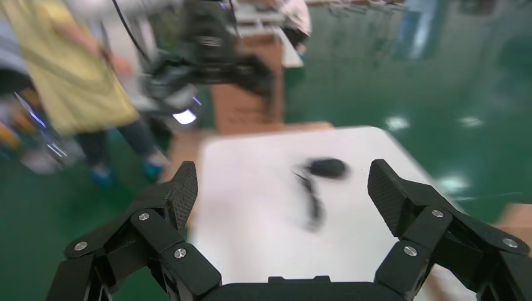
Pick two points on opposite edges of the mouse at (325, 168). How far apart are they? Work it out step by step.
True size ≈ 9.0 cm
Edges: (306, 168), (347, 168)
Size in pixels = 347 - 306 = 41 px
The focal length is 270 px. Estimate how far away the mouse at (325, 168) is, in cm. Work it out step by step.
Depth = focal length · true size / size in pixels = 270 · 9.0 / 41 = 59.3 cm
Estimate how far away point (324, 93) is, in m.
2.125
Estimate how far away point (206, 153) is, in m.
0.642
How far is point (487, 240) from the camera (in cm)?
8.7
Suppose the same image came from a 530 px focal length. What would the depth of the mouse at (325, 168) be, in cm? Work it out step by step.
Depth = focal length · true size / size in pixels = 530 · 9.0 / 41 = 116.3 cm
